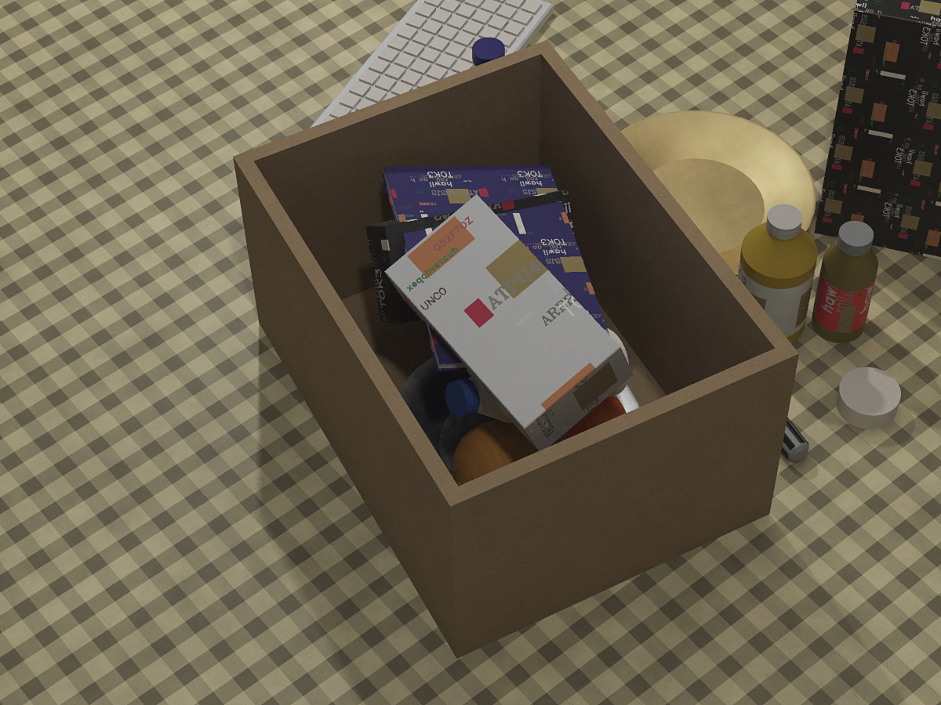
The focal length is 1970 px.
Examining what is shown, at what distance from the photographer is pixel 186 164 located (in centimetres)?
195.3

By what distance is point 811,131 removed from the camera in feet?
6.455

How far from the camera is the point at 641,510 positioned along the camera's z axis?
157.0 centimetres

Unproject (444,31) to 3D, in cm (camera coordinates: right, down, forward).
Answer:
(-2.7, -33.2, 204.2)

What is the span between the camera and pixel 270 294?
1725mm

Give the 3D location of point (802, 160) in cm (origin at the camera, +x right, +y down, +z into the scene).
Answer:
(32.1, -18.5, 190.9)

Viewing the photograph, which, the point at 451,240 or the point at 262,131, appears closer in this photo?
the point at 451,240

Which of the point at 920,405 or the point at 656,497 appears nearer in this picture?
the point at 656,497

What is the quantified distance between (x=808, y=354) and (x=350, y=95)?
53.6cm

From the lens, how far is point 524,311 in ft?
5.030

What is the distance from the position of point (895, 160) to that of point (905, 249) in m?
0.116

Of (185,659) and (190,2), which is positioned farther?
(190,2)

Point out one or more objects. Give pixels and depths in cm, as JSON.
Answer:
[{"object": "cap", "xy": [868, 398], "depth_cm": 173.4}, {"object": "box", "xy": [510, 323], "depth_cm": 153.2}]

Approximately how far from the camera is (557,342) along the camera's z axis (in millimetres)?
1517

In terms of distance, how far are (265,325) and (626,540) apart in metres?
0.414

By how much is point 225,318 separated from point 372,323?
137 mm

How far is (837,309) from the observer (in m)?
1.764

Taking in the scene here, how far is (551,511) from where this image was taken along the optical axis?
1504 mm
